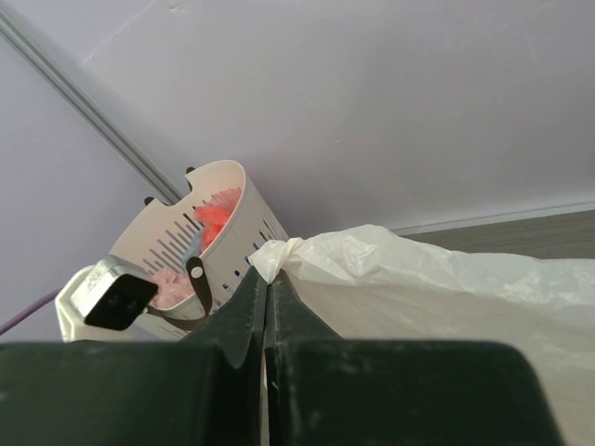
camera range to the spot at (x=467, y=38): 54.4 cm
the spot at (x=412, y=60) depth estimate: 58.8 cm
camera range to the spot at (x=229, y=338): 8.1 cm
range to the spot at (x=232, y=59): 68.2 cm
